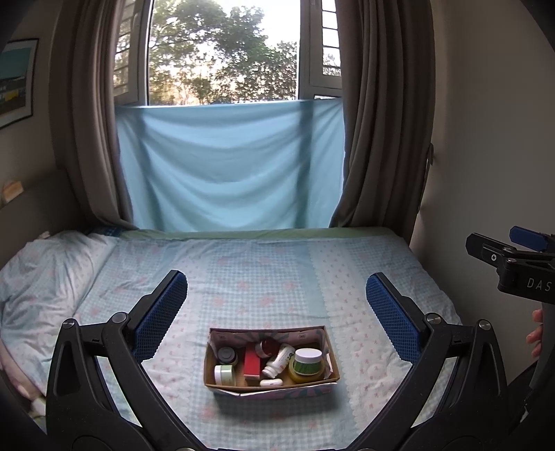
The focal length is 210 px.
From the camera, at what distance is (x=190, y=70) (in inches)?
34.70

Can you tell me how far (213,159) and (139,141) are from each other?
1.549 ft

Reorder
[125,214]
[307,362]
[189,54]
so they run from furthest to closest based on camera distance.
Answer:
[125,214] → [189,54] → [307,362]

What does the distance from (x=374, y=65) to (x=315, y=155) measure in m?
0.575

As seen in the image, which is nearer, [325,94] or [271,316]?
[271,316]

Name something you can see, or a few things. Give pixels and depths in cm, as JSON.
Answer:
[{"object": "little white oval case", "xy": [271, 382], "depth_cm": 41.2}, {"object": "upright red rectangular carton", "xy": [252, 363], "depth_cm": 45.8}, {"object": "pale blue checked bedsheet", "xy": [260, 271], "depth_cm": 81.6}, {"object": "white lid", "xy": [308, 354], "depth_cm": 44.8}, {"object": "white plastic pill bottle", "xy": [278, 361], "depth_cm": 46.1}, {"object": "small pale green jar", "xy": [224, 373], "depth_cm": 40.1}]

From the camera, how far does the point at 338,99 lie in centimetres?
97.4

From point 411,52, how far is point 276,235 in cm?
113.6

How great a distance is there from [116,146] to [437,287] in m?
1.704

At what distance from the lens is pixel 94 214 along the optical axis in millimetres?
853

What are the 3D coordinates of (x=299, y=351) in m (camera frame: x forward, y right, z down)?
(0.464, 0.057, 0.356)

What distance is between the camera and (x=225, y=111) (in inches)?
38.29

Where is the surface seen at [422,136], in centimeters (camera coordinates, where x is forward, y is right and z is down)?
(84.2, 72.9, -38.4)

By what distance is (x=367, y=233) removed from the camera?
1020 mm

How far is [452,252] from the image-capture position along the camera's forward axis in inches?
29.58

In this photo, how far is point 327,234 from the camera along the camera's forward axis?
3.341ft

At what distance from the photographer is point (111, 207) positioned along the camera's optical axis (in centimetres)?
87.9

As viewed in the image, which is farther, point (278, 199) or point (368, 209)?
point (278, 199)
